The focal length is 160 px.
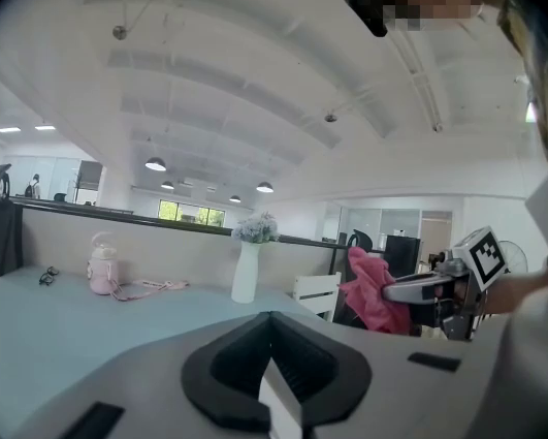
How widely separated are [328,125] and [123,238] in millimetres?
3912

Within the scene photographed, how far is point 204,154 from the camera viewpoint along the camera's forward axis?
4521mm

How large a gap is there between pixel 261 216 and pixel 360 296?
1.351ft

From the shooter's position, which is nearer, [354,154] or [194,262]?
[194,262]

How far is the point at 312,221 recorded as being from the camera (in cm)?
417.8

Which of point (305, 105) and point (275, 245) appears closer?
point (275, 245)

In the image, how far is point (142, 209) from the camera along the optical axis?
4.394m

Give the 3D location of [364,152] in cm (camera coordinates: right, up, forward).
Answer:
(205.5, 154.3, 314.9)

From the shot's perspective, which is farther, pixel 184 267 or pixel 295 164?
pixel 295 164

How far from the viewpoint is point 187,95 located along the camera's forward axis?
2603 millimetres

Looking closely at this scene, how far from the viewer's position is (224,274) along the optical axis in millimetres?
669

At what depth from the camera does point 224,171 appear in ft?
17.779

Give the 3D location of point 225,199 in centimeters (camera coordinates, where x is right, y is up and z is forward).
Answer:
(-183.2, 76.0, 570.9)

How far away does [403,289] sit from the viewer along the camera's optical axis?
0.172 metres

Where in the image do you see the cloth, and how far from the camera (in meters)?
(372, 290), 0.202 meters

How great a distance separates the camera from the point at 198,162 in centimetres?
487.3

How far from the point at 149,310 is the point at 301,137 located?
14.106ft

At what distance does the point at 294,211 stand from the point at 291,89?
3.120 meters
